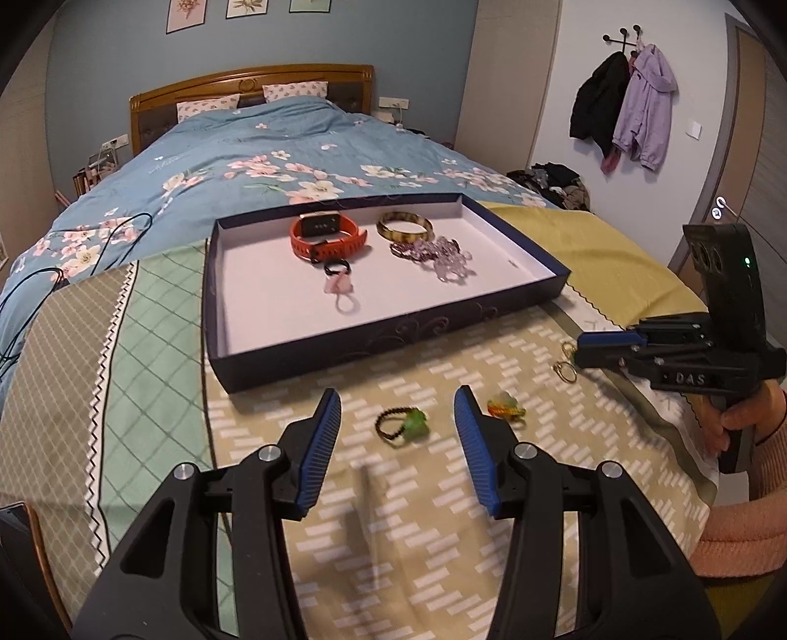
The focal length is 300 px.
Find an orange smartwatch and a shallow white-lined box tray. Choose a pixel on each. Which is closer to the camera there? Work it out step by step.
Orange smartwatch: pixel (313, 225), depth ≈ 28.5 cm
Shallow white-lined box tray: pixel (271, 323), depth ≈ 20.3 cm
Comparison: 20.3 < 28.5
Answer: shallow white-lined box tray
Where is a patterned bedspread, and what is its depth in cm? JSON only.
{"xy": [367, 565], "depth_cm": 10.0}
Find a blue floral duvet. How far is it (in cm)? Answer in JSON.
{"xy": [290, 149], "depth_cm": 83.3}
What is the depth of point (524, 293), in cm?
23.1
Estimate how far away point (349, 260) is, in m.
0.27
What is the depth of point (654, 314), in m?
0.28
